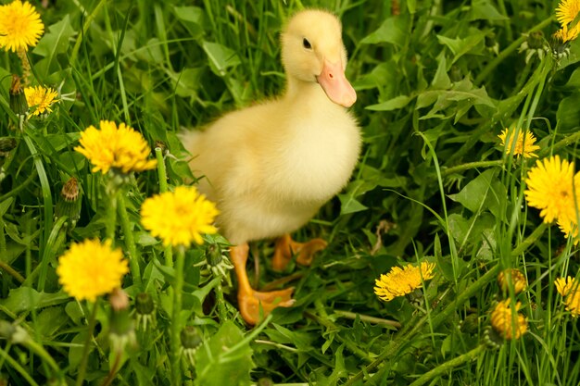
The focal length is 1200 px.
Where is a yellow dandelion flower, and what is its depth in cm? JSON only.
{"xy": [115, 148], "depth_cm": 53.5}
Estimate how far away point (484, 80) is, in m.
0.80
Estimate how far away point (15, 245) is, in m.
0.66
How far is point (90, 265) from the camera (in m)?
0.51
